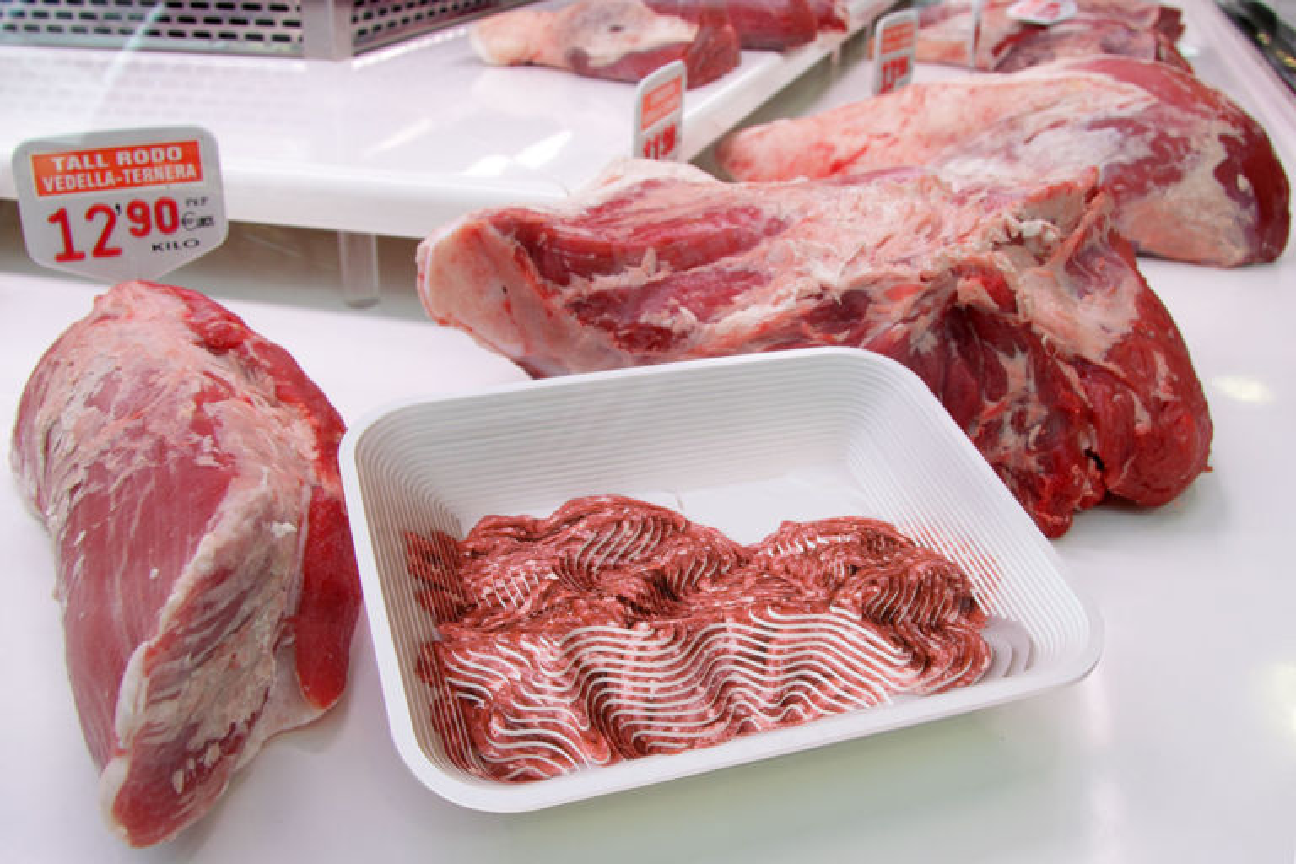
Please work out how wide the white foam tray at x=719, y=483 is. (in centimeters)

14.5 cm.

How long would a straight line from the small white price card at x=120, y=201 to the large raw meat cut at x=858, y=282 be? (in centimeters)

27.2 cm.

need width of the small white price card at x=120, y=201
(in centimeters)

7.5 cm.

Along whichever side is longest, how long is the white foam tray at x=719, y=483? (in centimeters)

24.5 cm.

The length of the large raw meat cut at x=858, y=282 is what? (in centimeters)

29.3 cm.

